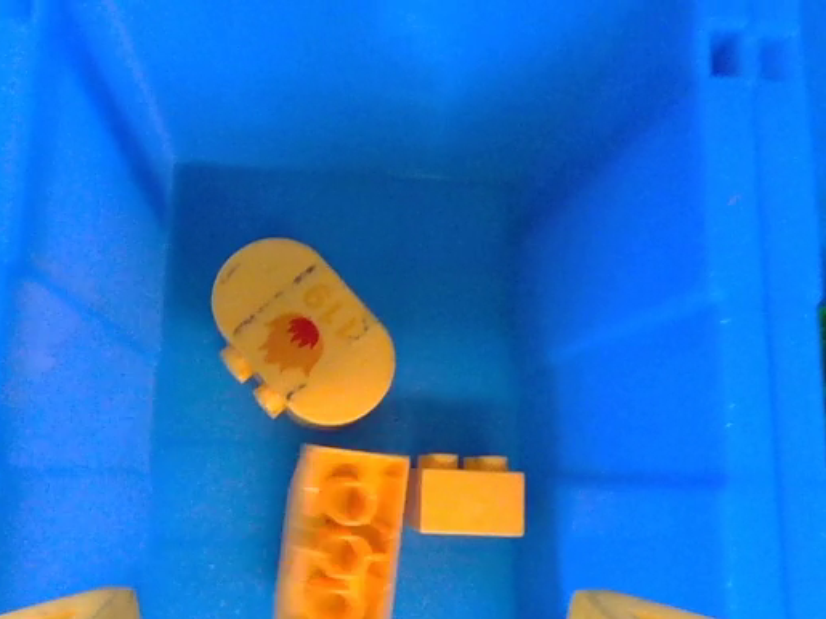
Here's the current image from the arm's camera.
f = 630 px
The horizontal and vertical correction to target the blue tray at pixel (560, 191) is 2.5 in right and 1.1 in up.
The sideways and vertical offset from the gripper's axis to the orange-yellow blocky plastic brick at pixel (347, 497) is 0.1 in left and 1.7 in down.
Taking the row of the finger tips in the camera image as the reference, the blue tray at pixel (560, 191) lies above it.
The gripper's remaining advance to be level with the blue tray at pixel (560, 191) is 5.3 in.
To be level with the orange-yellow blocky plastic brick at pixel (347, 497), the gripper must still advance 2.9 in.
